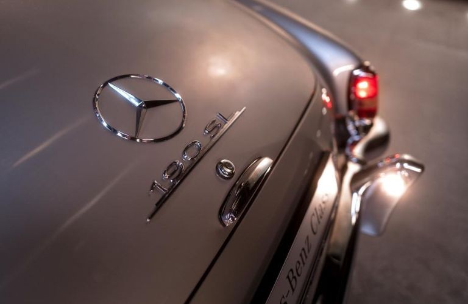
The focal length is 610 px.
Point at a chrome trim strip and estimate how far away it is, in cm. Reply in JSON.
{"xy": [191, 163], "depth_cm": 77.2}
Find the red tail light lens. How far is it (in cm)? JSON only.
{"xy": [364, 92], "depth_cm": 111.7}
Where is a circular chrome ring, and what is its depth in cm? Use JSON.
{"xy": [130, 136], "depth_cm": 75.4}
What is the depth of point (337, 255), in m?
0.951
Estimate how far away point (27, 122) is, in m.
0.725
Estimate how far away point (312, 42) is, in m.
1.184
